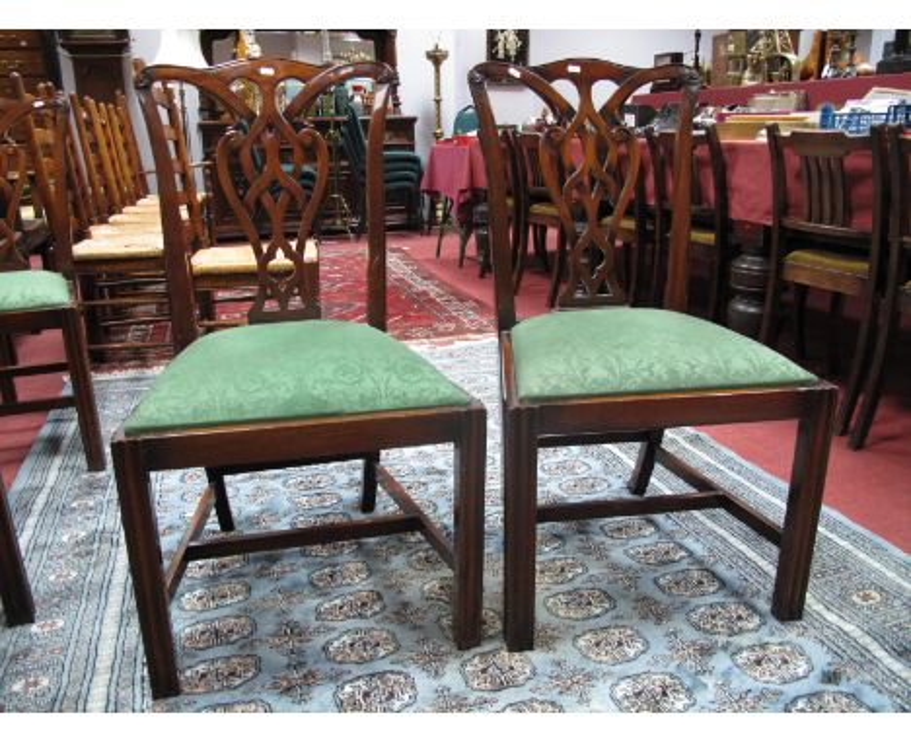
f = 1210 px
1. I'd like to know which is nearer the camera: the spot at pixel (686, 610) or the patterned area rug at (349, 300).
The spot at pixel (686, 610).
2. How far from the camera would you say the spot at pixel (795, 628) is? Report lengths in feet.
Around 6.3 feet.
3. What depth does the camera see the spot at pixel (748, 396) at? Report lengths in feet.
Around 6.0 feet.
